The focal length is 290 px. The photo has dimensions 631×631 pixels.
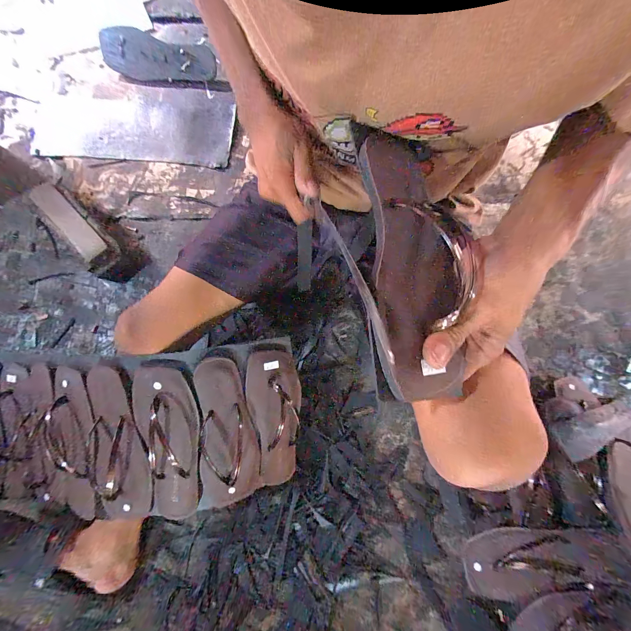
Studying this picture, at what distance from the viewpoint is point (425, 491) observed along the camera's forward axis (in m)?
0.603

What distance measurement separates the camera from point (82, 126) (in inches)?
26.94

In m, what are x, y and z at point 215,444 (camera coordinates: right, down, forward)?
(-0.167, 0.216, 0.488)

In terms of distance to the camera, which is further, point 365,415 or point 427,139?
point 365,415

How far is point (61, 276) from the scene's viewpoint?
0.642 m

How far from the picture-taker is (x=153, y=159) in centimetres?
68.7

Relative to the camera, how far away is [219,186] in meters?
0.681

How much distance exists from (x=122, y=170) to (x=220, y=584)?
90.2 centimetres

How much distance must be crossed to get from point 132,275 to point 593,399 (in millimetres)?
1021

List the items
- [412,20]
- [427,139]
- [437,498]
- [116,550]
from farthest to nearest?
[437,498], [116,550], [427,139], [412,20]

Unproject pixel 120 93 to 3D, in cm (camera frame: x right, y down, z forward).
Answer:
(-46.4, -52.8, 69.4)

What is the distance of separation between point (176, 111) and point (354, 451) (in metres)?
0.887

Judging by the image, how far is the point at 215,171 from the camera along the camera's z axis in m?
0.685

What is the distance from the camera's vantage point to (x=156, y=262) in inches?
25.88

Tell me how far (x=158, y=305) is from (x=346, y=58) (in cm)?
40.0

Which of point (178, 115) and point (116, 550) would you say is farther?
point (178, 115)

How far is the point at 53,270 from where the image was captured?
646 millimetres

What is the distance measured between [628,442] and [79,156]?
1269 millimetres

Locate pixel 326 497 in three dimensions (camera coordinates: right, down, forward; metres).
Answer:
(0.023, 0.363, 0.581)

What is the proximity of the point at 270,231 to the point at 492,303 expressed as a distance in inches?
14.94

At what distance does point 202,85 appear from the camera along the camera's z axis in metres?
0.708

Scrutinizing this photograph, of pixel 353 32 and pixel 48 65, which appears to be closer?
pixel 353 32

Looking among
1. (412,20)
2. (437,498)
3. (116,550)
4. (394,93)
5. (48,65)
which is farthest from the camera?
(48,65)
